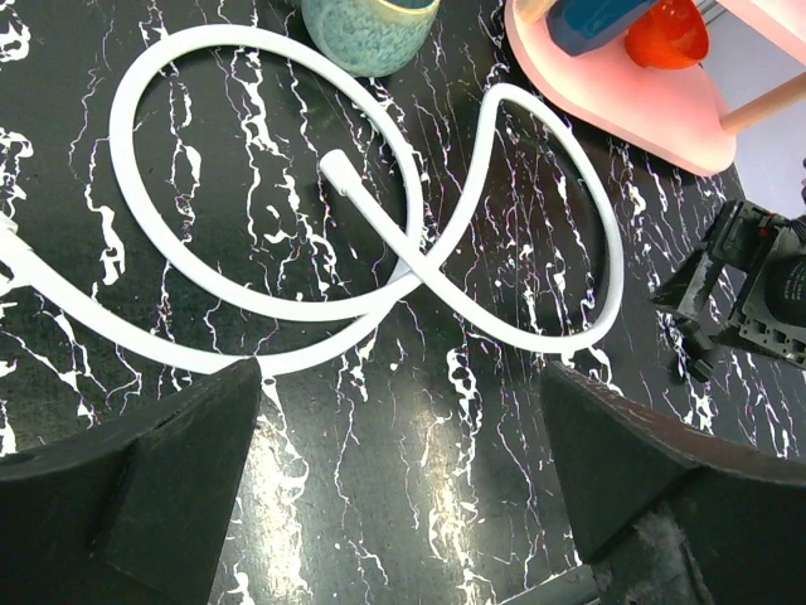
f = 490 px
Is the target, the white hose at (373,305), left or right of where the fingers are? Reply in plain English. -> From the hand's current position, the white hose at (373,305) is to the left.
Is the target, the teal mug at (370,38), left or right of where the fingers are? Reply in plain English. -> From the hand's current position, the teal mug at (370,38) is to the left.
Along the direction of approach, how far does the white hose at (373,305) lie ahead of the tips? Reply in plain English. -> The forward offset of the white hose at (373,305) from the gripper's fingertips along the tool axis is 15.4 centimetres.
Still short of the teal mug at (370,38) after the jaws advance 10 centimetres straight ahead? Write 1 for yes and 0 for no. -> 1
